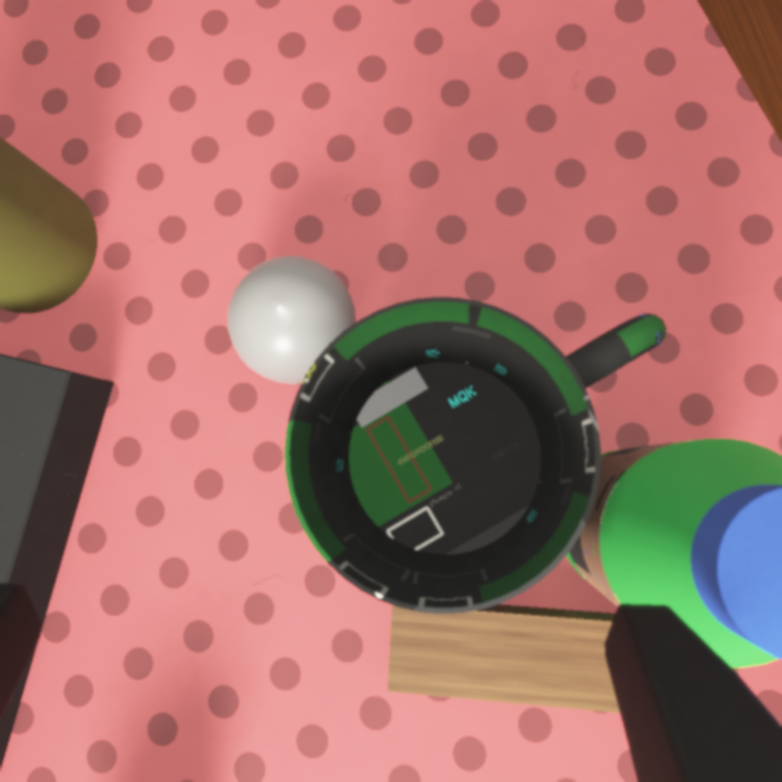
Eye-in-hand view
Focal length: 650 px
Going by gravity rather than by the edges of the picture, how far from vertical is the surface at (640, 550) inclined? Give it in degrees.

~28°

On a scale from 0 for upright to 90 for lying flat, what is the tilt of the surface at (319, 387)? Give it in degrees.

~2°

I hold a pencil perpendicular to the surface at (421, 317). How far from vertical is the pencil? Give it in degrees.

~88°

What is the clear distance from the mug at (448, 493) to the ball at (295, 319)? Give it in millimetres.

~10 millimetres

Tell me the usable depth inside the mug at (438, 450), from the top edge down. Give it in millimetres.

~71 millimetres

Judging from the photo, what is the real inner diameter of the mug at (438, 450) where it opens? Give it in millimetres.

~74 millimetres

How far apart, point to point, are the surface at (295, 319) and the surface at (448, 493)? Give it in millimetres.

~81 millimetres

